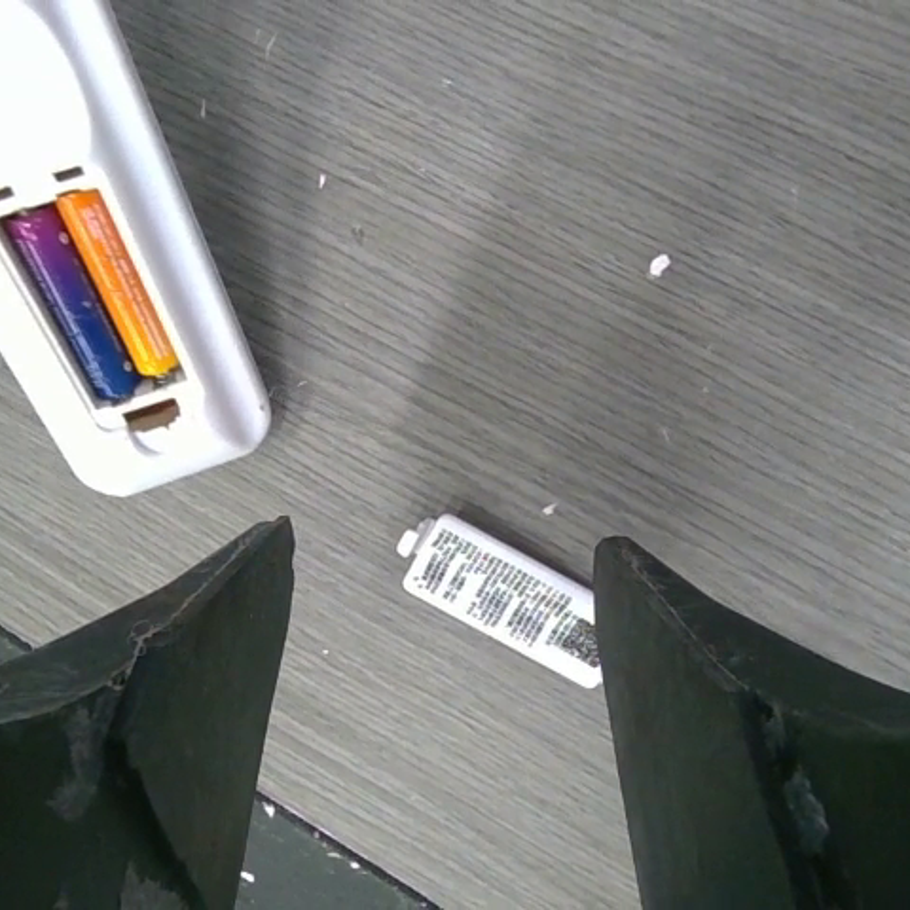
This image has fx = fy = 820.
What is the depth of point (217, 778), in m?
0.10
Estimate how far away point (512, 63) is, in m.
0.17
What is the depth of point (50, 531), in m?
0.25
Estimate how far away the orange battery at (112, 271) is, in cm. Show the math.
True size: about 4.4 cm
Endpoints: (74, 192), (162, 374)
Size in pixels = sqrt((162 - 74)^2 + (374 - 192)^2) = 202 px
Distance from the camera = focal length * true size / size in pixels = 820 * 4.4 / 202 = 17.9 cm
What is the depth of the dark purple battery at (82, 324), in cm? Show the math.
True size: about 4.5 cm
Endpoints: (25, 210), (119, 398)
Size in pixels = sqrt((119 - 25)^2 + (398 - 210)^2) = 210 px
Distance from the camera = focal length * true size / size in pixels = 820 * 4.5 / 210 = 17.6 cm
